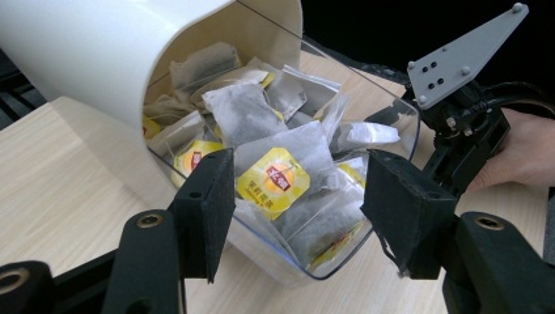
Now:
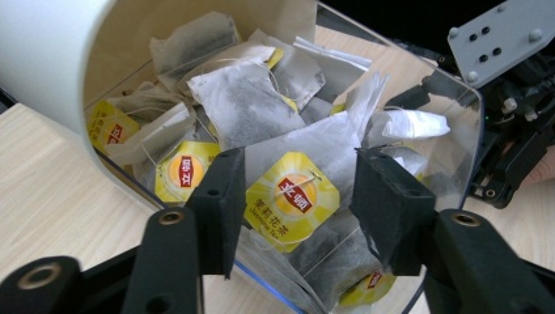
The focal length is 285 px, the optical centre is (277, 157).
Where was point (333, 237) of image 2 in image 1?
[307, 214]
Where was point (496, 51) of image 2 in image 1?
[440, 81]
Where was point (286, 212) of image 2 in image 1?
[271, 191]
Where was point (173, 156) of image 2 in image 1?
[187, 151]
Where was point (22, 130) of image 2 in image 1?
[38, 134]
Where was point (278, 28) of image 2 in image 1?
[271, 56]
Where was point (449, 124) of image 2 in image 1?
[399, 135]
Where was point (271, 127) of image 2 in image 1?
[263, 131]
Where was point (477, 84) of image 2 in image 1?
[426, 105]
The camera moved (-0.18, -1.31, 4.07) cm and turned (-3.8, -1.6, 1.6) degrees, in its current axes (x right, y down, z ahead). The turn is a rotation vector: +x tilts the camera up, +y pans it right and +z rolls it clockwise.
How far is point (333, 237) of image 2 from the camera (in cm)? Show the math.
In image 1: (307, 214)
Lens distortion: small
Without the rotation = (307, 214) rotated by (3.8, 1.6, -1.6) degrees = (316, 194)
Parallax in y = 194 - 237 = -43 px
Pixels from centre = 194 - 157 = 37 px
Depth = (focal length * move down - pixels from centre * move ahead) / parallax = (285 * (-1.31) - 37 * 4.07) / (-43) = (-373.35 - 150.59) / (-43) = -523.94 / (-43) = 12.2 cm
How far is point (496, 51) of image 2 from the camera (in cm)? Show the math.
In image 1: (440, 81)
Lens distortion: small
Without the rotation = (440, 81) rotated by (3.8, 1.6, -1.6) degrees = (452, 54)
Parallax in x = 452 - 496 = -44 px
Pixels from centre = 452 - 277 = 175 px
Depth = (focal length * move right - pixels from centre * move ahead) / parallax = (285 * (-0.18) - 175 * 4.07) / (-44) = (-51.3 - 712.25) / (-44) = -763.55 / (-44) = 17.4 cm
